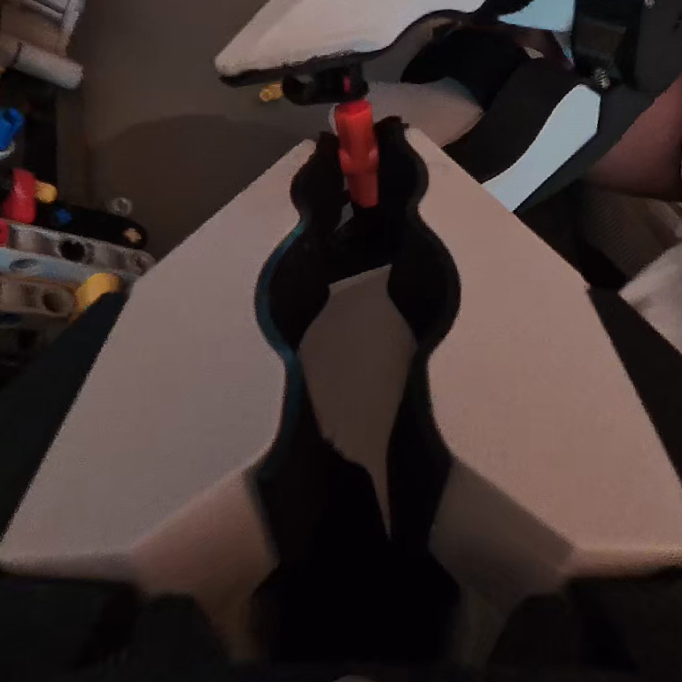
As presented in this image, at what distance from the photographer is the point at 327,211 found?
0.390 ft

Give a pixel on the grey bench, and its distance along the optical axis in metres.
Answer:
[105,667], 0.058 metres

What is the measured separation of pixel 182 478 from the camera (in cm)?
7.5

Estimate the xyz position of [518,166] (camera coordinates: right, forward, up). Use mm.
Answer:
(45, 175, 46)

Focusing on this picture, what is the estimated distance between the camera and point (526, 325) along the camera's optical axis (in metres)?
0.091

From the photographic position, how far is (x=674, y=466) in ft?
0.245

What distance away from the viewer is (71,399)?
3.27 inches

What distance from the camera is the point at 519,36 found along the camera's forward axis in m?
0.195

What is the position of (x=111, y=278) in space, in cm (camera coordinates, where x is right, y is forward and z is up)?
(-4.9, 15.5, 1.5)

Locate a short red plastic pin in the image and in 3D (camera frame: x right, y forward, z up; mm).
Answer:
(355, 147), at (3, 127, 37)

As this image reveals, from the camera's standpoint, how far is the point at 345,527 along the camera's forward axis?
0.674 ft

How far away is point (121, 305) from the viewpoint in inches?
3.73
